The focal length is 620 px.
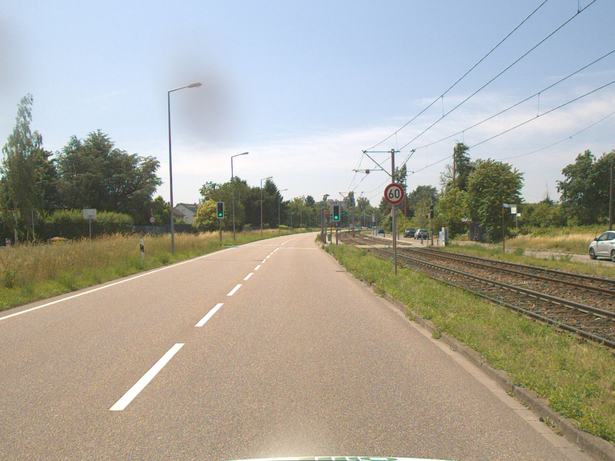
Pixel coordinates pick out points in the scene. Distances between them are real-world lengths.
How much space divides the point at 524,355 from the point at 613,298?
941cm

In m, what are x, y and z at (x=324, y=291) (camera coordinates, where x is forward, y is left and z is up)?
(14.88, -0.42, -1.39)

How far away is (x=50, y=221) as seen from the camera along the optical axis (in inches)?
2209

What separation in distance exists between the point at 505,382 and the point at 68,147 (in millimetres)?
72490

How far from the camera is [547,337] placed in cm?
764

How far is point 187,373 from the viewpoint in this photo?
21.0ft

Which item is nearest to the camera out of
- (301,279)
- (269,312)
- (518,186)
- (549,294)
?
(269,312)

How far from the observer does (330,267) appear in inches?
949

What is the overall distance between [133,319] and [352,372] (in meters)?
5.02

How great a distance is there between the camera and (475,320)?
8.74 metres

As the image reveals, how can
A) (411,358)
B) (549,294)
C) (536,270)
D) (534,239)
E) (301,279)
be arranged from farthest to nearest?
(534,239) → (536,270) → (301,279) → (549,294) → (411,358)

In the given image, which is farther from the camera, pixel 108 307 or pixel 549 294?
pixel 549 294

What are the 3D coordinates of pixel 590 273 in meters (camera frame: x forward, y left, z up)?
(21.96, -10.06, -1.47)

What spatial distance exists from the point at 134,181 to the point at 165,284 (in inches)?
2305

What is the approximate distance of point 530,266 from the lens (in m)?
25.9

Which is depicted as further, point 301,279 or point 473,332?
point 301,279

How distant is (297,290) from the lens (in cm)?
1512

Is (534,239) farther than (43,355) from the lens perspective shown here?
Yes

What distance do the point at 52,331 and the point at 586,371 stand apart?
7.15 metres

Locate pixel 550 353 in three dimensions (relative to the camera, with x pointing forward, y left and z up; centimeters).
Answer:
(700, -275, -133)

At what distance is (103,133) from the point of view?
2883 inches

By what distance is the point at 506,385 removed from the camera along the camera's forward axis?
589 centimetres

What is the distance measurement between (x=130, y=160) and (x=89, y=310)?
214 ft
